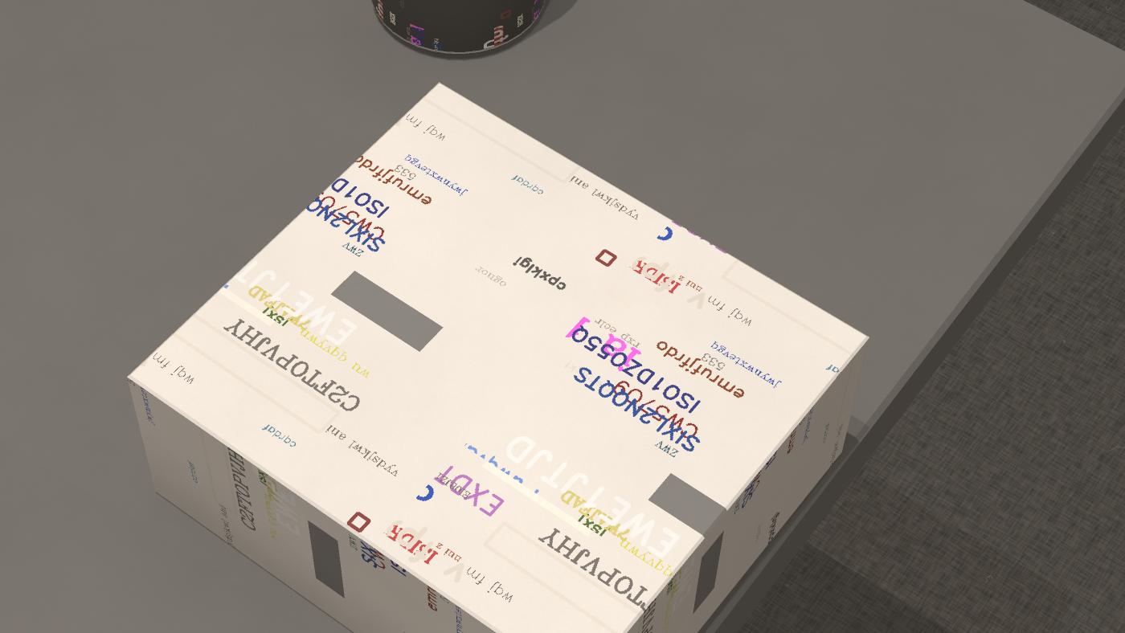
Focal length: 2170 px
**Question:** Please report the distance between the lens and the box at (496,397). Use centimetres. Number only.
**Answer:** 63.4

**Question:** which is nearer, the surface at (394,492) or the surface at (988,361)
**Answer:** surface at (394,492)

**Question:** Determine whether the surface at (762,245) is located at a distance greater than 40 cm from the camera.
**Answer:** Yes

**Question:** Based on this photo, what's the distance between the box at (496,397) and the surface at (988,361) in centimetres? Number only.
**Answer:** 109.8

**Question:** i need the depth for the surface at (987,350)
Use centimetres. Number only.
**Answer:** 168.1

